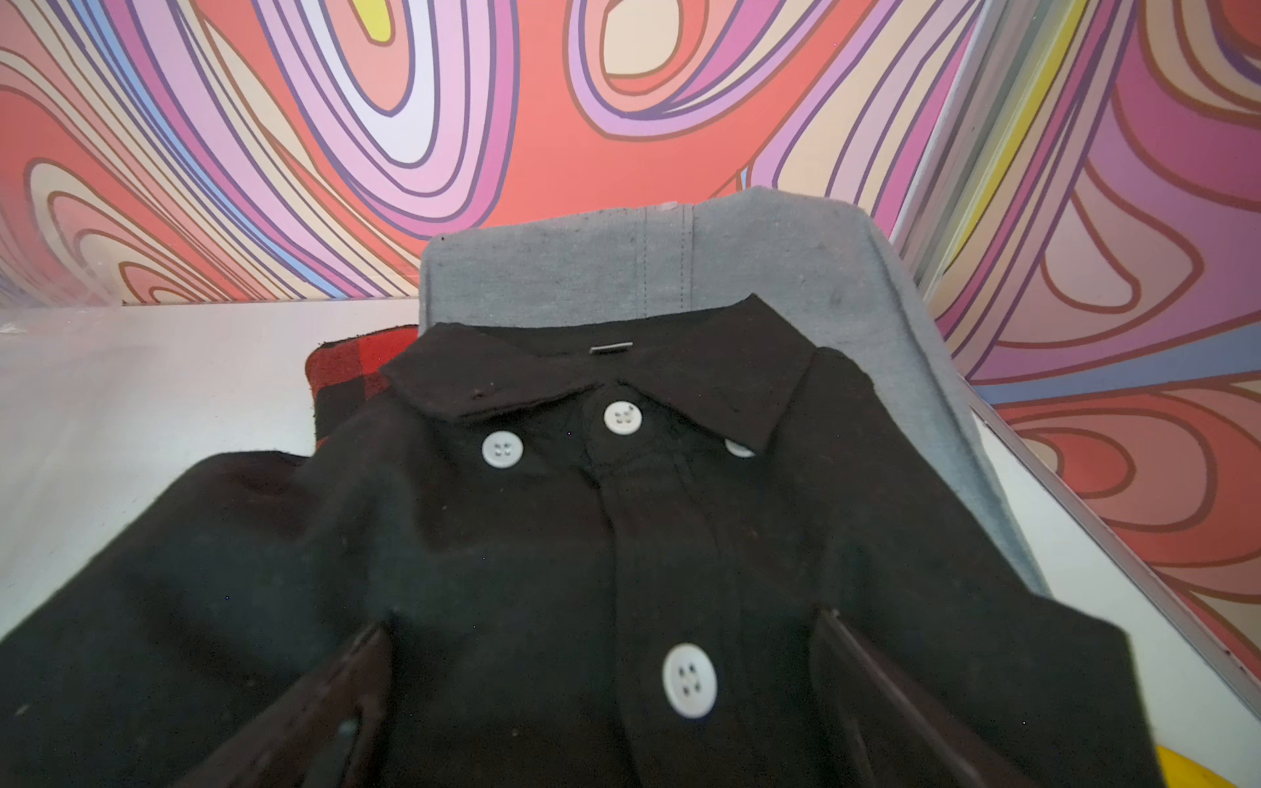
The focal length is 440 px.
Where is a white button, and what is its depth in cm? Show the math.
Position in the image: (689, 677)
Opposite edges: (663, 686), (715, 675)
Size in the image = √((715 − 663)² + (686 − 675)²) = 53 px
Real size ≈ 1.1 cm
Distance from the camera = focal length × real size / size in the image = 440 × 1.1 / 53 = 9.1 cm
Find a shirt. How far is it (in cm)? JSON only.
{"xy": [593, 521], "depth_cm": 11.5}
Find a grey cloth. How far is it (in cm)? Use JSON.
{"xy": [624, 264], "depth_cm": 22.9}
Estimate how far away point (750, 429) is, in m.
0.138
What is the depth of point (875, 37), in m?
0.336
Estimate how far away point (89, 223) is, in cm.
39.7
